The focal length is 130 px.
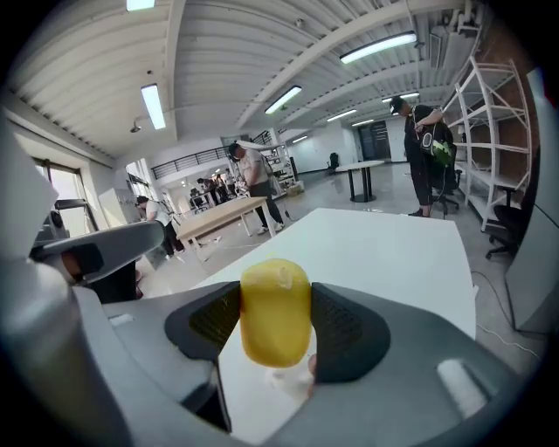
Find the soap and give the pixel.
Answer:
[274,314]

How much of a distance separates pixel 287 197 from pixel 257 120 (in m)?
2.54

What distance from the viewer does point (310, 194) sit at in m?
3.55

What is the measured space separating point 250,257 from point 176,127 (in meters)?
3.54

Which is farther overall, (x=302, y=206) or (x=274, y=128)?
(x=274, y=128)

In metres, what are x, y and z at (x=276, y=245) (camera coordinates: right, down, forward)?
(-0.006, 0.094, 0.471)

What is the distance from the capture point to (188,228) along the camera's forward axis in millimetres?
1132

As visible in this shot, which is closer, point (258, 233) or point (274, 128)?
point (258, 233)

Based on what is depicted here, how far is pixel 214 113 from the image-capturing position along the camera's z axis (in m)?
2.32

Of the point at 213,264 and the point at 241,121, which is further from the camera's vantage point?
the point at 241,121

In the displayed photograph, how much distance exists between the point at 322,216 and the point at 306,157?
18.214ft

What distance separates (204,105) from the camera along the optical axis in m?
1.89

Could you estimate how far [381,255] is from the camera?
27.6cm

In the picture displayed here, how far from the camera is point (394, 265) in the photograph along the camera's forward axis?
0.767ft

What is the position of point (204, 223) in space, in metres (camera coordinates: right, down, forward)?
(-0.657, 0.036, 1.095)

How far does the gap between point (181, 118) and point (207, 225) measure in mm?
2673

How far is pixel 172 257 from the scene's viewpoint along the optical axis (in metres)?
2.28

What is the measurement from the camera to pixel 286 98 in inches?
80.23
